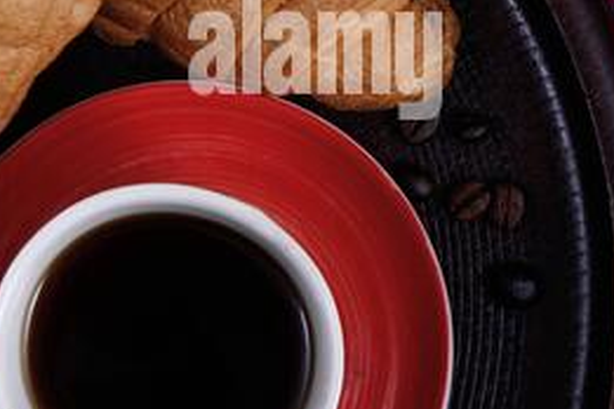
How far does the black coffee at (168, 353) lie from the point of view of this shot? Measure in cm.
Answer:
I'd say 49.5 cm.
